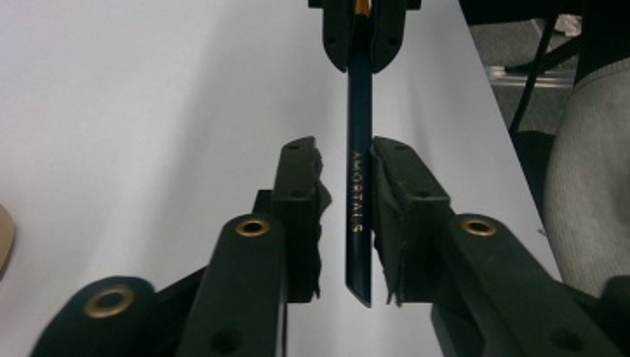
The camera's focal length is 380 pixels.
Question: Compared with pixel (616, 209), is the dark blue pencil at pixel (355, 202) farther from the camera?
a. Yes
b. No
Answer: b

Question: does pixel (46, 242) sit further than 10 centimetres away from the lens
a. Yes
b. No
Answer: a

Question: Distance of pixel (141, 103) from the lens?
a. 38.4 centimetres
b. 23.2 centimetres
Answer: b

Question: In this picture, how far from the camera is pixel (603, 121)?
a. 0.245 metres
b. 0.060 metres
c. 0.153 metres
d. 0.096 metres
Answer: a

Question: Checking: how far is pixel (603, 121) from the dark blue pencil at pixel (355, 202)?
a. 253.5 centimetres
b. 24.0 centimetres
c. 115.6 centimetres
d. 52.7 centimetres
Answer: b

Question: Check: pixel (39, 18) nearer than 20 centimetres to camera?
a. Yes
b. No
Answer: b

